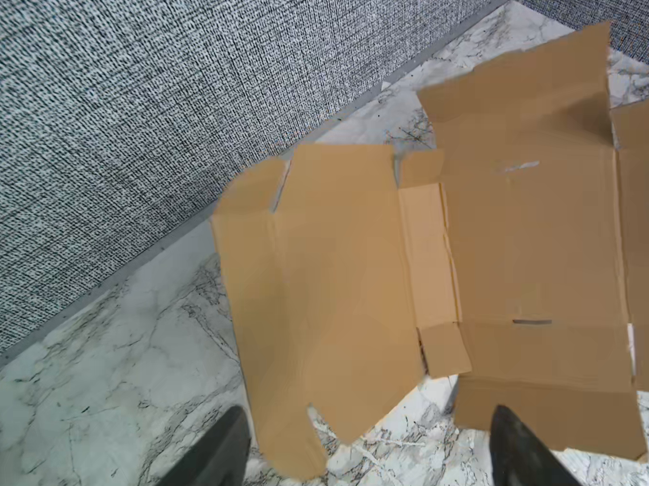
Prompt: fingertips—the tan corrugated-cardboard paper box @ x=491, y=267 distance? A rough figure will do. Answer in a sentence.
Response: The distance separating the tan corrugated-cardboard paper box @ x=491, y=267 from the fingertips is 0.24 metres.

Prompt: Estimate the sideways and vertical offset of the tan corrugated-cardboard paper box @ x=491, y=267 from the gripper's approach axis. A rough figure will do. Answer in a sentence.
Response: To line the gripper up with the tan corrugated-cardboard paper box @ x=491, y=267 in its own frame, it should move 0.12 metres right and 0.07 metres down.

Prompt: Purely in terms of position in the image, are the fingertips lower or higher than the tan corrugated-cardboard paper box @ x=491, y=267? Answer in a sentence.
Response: In the image, the fingertips appear lower than the tan corrugated-cardboard paper box @ x=491, y=267.

